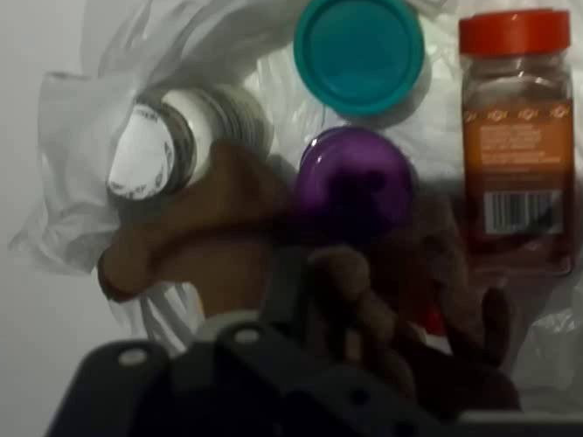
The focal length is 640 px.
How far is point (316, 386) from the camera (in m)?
0.094
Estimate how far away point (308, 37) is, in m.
0.251
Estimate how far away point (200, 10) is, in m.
0.245
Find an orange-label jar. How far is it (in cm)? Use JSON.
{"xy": [520, 156], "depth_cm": 24.8}
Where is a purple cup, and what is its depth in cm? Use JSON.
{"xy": [355, 177], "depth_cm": 26.0}
